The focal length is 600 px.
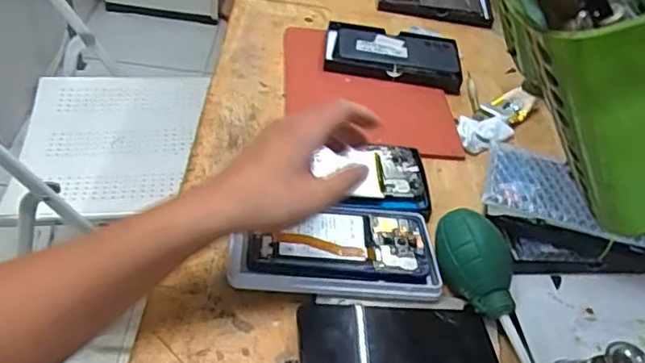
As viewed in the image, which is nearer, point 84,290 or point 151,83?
point 84,290

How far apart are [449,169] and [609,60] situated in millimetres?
471

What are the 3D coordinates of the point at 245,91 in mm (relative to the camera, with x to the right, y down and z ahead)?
(-90, -105, 698)

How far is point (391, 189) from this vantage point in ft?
1.942

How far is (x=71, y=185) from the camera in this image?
94.5cm

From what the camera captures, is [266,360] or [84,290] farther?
[266,360]

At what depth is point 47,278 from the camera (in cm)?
39.5

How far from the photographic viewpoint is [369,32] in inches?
30.93

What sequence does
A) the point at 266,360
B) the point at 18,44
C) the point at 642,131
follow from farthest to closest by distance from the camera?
1. the point at 18,44
2. the point at 266,360
3. the point at 642,131

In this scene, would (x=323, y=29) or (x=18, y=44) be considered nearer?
(x=323, y=29)

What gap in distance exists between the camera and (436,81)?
0.738 metres

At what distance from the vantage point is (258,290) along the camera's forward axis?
499 millimetres

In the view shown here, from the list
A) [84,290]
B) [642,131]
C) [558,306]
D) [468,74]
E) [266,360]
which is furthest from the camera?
[468,74]

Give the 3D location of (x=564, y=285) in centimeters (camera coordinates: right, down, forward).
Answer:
(22.2, 9.5, 55.0)

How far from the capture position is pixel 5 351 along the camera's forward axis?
387 mm

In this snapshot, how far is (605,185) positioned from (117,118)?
968mm

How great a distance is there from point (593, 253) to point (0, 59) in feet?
5.389

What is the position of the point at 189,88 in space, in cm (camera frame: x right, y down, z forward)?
(-24.3, -17.1, 110.0)

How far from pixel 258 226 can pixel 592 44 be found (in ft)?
0.959

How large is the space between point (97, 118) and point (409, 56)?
59.6cm

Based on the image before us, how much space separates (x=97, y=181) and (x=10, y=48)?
92.0 cm

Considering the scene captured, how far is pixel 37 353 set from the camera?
0.399 meters

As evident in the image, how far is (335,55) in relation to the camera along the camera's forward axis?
74.9 cm
